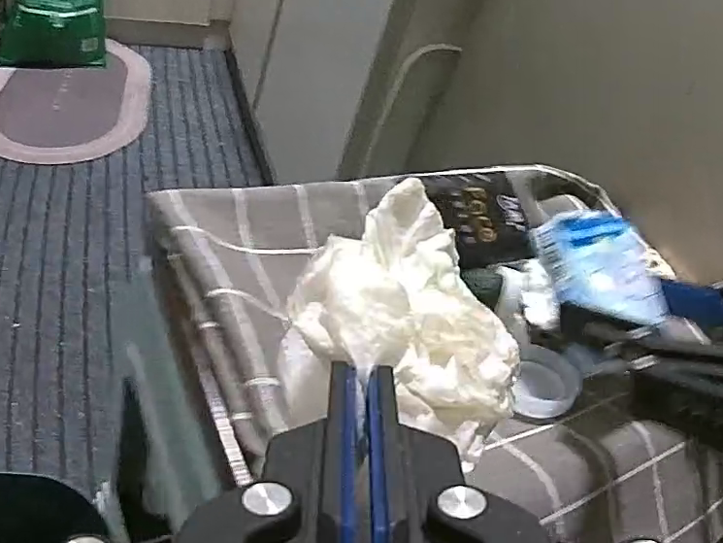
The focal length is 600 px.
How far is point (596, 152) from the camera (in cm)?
43.3
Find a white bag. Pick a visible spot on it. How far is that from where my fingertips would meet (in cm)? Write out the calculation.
Where the fingertips would meet: at (357, 387), depth ≈ 13.1 cm
White bag: at (374, 299), depth ≈ 13.5 cm
Forward = object depth - fingertip depth = 13.5 - 13.1 = 0.4 cm
Right of the fingertips ≈ 0.4 cm
Down from the fingertips ≈ -1.9 cm
Total distance = sqrt(forward^2 + right^2 + down^2) = sqrt(0.4^2 + 0.4^2 + (-1.9)^2) = 2.0 cm
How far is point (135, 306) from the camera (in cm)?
29.9
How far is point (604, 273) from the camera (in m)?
0.25
